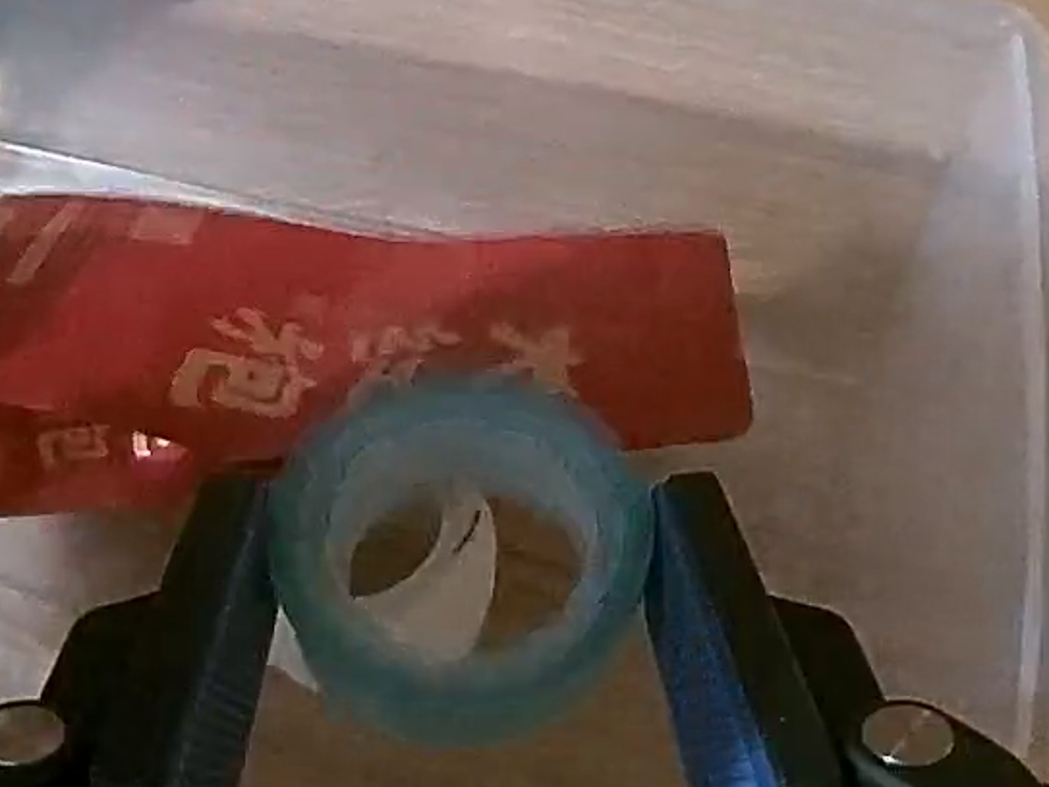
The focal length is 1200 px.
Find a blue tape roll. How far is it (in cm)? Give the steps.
Location: (400, 447)
Opposite edges: (460, 381), (460, 743)
Apparent span = 743 - 381 = 362 px
Physical span ~ 3.7 cm
Depth = focal length * physical span / apparent span = 1200 * 3.7 / 362 = 12.3 cm
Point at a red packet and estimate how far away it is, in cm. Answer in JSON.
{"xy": [134, 350], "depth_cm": 17.3}
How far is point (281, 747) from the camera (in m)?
0.162
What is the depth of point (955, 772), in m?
0.070
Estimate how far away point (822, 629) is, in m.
0.092
